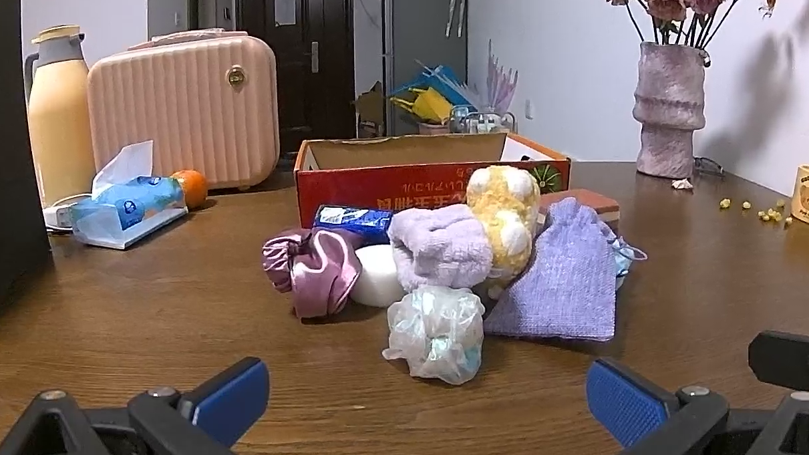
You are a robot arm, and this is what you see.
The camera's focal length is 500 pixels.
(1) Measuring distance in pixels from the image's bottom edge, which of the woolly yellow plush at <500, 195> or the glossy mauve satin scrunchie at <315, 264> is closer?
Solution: the glossy mauve satin scrunchie
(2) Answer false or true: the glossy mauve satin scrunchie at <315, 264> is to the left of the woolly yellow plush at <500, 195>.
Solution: true
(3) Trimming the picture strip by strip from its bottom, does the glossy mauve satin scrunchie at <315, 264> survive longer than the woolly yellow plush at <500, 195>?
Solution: no
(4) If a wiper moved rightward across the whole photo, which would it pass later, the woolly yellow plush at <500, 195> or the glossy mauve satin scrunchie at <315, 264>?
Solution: the woolly yellow plush
